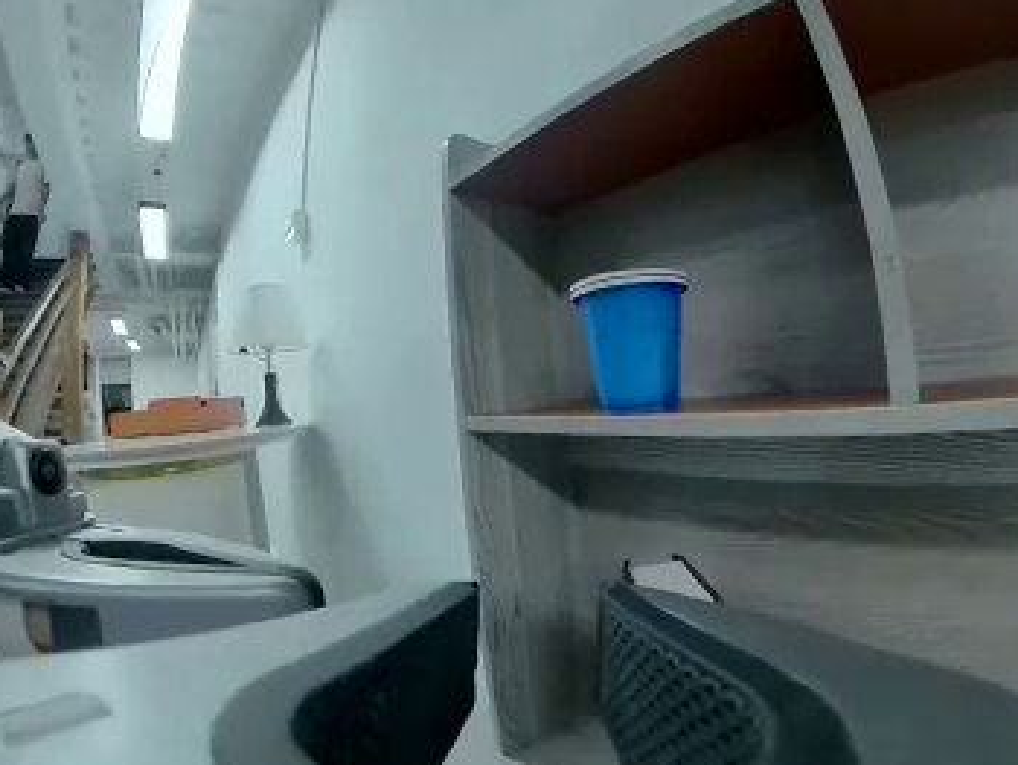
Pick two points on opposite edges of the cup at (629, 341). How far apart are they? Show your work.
True size ≈ 5.8 cm
Opposite edges: (586, 341), (682, 341)
Size in pixels = 682 - 586 = 96 px
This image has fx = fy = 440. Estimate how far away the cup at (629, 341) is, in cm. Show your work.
Depth = focal length * true size / size in pixels = 440 * 5.8 / 96 = 26.6 cm
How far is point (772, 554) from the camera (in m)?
0.307
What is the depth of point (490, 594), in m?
0.366
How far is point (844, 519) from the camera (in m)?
0.268
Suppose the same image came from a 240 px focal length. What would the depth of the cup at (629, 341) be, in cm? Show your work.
Depth = focal length * true size / size in pixels = 240 * 5.8 / 96 = 14.5 cm
